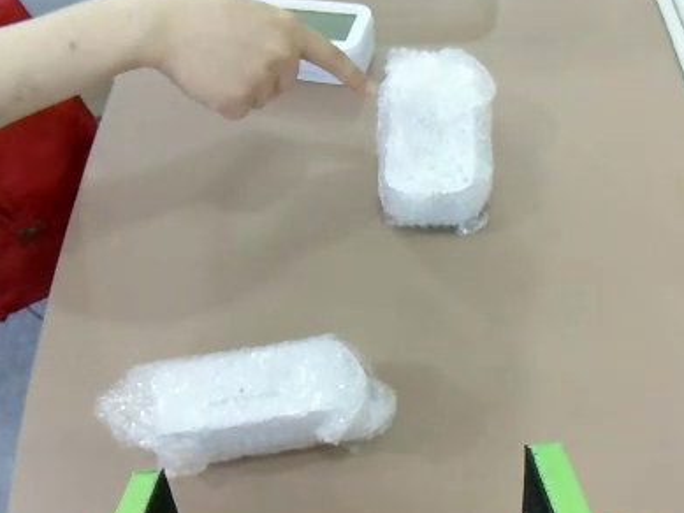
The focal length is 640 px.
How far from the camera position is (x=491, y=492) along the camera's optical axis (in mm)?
418

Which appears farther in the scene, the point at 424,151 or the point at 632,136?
the point at 632,136

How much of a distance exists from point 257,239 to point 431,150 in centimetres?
16.4

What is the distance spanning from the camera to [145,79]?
2.132 feet

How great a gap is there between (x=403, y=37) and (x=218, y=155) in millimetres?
225

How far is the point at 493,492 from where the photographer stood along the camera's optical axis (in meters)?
0.418

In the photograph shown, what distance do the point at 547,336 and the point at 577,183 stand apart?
0.145 m

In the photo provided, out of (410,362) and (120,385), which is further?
(410,362)

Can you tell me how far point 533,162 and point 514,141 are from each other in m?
0.028

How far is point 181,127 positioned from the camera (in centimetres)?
60.9

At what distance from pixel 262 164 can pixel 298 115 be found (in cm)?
6.3

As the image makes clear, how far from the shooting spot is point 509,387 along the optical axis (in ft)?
1.482

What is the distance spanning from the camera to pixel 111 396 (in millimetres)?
400

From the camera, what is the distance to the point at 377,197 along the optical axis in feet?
1.778

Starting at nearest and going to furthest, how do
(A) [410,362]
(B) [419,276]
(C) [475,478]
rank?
(C) [475,478] → (A) [410,362] → (B) [419,276]

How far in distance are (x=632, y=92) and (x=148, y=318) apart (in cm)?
49.4

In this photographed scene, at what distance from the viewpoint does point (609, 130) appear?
548 millimetres

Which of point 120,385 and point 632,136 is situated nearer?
point 120,385

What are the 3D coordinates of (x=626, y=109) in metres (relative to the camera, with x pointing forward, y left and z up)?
(0.557, -0.270, 0.142)

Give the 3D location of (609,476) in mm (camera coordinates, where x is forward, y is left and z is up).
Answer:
(411, -192, -156)

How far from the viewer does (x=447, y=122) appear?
0.494m

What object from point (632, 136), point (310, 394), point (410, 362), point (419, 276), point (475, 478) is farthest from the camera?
point (632, 136)

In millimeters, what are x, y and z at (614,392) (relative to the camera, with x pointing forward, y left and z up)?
(439, -203, -100)
